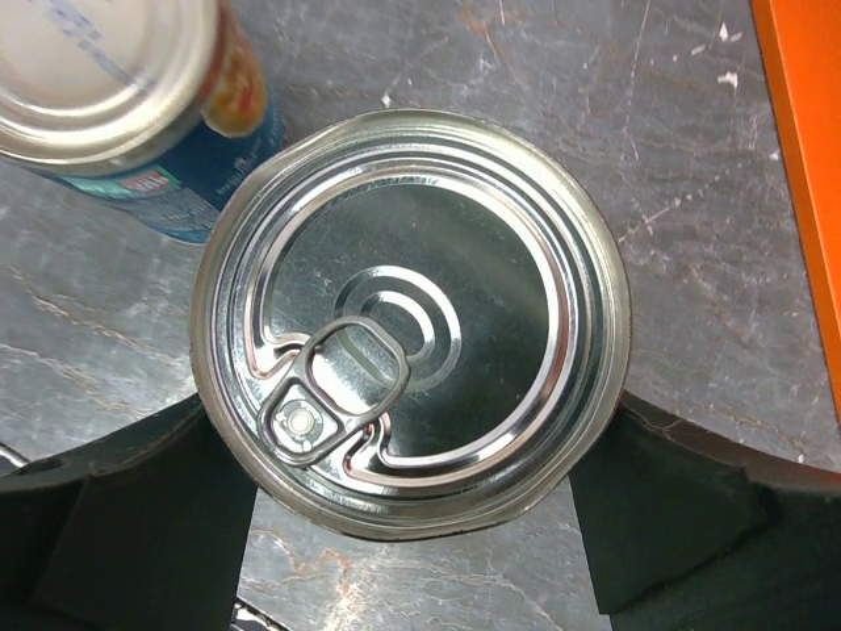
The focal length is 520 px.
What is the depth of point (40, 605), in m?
0.061
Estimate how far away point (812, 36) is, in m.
0.254
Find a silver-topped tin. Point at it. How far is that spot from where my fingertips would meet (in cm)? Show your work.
Where the fingertips would meet: pixel (413, 375), depth ≈ 14.9 cm
Silver-topped tin: pixel (451, 270), depth ≈ 9.9 cm
Forward = object depth - fingertip depth = 9.9 - 14.9 = -5.0 cm
Right of the fingertips ≈ 0.8 cm
Down from the fingertips ≈ -2.6 cm
Distance = sqrt(forward^2 + right^2 + down^2) = sqrt((-5.0)^2 + 0.8^2 + (-2.6)^2) = 5.7 cm
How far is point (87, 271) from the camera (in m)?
0.241
